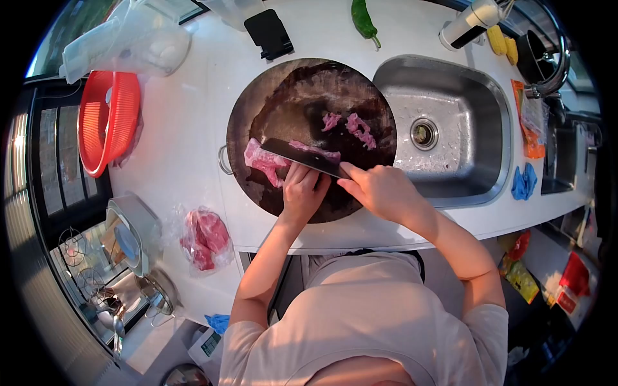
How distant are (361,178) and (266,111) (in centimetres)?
22.8

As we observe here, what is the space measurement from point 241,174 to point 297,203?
0.152m

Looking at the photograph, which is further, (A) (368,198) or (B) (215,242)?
(B) (215,242)

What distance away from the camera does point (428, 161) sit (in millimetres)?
583

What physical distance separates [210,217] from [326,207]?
0.293 meters

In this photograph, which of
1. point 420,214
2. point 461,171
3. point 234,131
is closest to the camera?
point 420,214

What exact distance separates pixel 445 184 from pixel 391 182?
1.668 feet

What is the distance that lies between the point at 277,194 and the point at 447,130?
1.974 ft

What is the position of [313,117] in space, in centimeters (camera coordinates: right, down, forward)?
(0.8, -13.8, 35.1)

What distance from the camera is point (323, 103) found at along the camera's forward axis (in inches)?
13.53

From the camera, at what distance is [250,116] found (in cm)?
36.7

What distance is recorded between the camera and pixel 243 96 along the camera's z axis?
0.353 meters

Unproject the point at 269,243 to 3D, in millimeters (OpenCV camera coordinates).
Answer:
(-79, 100, 370)

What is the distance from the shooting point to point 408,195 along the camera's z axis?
245 millimetres

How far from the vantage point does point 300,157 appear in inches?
12.13

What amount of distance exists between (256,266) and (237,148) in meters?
0.241

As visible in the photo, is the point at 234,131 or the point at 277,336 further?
the point at 234,131

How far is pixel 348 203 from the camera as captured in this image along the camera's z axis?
0.393m

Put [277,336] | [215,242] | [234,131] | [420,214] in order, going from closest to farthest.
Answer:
[277,336]
[420,214]
[234,131]
[215,242]

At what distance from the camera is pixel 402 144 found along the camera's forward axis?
0.587 meters

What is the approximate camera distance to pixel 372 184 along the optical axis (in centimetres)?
25.7

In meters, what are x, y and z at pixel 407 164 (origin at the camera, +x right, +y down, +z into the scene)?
(0.324, -0.090, 0.596)

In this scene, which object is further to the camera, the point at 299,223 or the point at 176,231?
the point at 176,231
